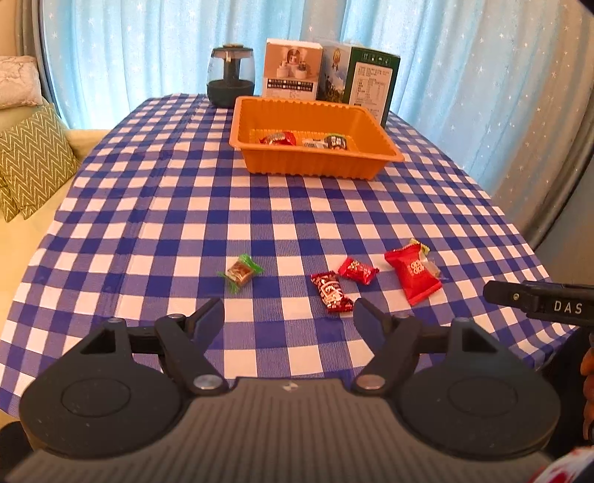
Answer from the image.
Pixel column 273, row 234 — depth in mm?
339

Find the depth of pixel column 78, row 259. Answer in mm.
266

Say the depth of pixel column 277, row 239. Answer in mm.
334

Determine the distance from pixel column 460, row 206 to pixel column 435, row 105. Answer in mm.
610

